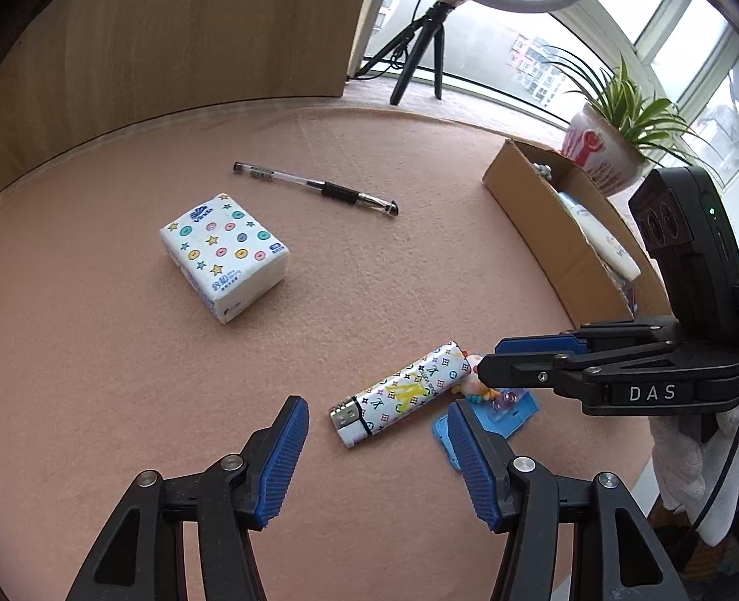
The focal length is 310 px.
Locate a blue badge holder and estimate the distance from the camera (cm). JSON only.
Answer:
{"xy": [511, 416], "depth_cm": 17.6}

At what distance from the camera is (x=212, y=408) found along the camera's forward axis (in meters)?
0.139

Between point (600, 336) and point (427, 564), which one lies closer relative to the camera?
point (427, 564)

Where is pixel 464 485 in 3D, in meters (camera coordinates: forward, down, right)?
(0.149, 0.108, 0.056)

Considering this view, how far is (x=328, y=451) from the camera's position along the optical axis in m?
0.144

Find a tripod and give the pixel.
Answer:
[417,48]

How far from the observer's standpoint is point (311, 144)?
274 millimetres

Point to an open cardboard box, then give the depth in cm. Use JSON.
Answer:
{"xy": [541, 222], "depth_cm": 25.6}

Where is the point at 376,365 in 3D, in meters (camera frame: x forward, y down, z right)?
(0.176, 0.038, 0.004)

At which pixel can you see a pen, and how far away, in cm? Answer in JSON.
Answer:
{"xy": [323, 187], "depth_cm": 23.1}

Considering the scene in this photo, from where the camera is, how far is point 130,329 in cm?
14.4

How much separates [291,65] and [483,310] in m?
0.366

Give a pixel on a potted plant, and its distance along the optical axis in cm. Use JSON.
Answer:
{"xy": [606, 147], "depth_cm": 32.2}

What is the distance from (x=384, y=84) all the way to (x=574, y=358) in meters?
0.522

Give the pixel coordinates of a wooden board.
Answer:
(178, 52)

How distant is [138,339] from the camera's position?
0.469 ft

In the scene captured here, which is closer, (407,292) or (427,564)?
(427,564)

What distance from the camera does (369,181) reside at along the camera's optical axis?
26.2 centimetres

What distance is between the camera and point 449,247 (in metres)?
0.245

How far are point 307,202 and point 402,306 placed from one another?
0.367 feet

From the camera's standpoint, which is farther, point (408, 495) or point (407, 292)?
point (407, 292)

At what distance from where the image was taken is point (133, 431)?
117mm

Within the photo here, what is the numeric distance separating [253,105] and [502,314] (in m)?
0.361
